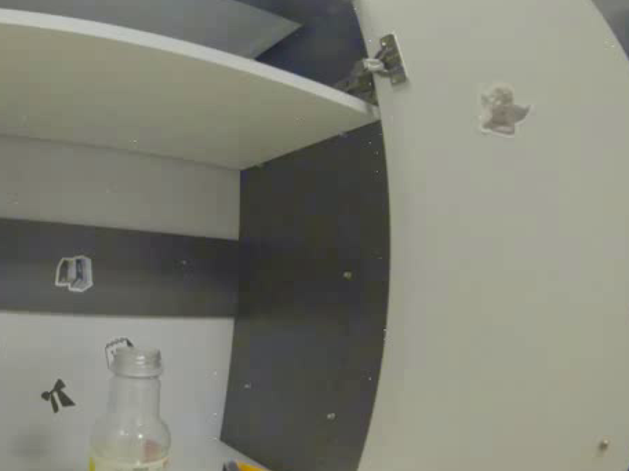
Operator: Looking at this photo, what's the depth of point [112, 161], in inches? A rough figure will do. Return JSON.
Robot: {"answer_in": 20}
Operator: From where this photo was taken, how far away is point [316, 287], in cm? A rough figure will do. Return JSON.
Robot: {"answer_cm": 49}
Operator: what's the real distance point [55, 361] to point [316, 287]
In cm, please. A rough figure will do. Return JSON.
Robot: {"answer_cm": 32}
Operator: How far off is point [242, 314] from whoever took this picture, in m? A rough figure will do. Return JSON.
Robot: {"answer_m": 0.59}
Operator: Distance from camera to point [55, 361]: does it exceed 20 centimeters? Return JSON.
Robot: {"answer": true}
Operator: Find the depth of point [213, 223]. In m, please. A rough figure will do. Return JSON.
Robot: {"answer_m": 0.59}
